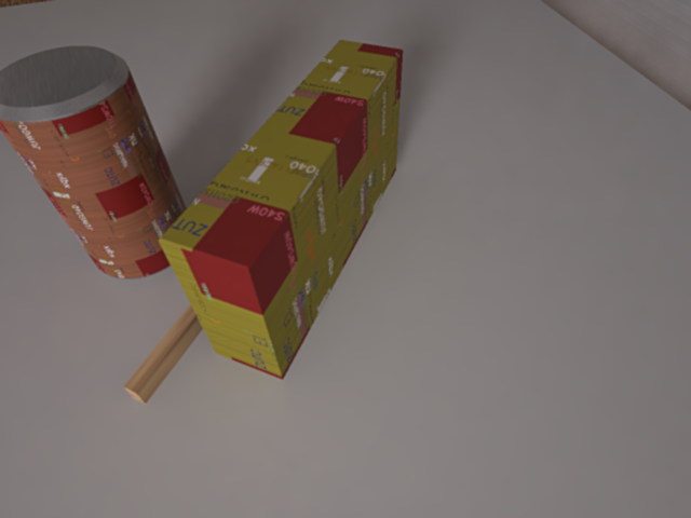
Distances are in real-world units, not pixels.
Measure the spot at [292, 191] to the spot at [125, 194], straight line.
About 103 mm.
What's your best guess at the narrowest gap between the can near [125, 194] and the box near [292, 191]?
About 58 mm.
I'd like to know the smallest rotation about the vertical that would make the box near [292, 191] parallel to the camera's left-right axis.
About 67°.
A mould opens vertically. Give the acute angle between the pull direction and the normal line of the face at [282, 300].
About 90°.
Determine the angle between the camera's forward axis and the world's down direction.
About 40°.
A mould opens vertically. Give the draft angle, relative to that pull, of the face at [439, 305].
About 90°.
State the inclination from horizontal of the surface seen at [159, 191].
About 90°.
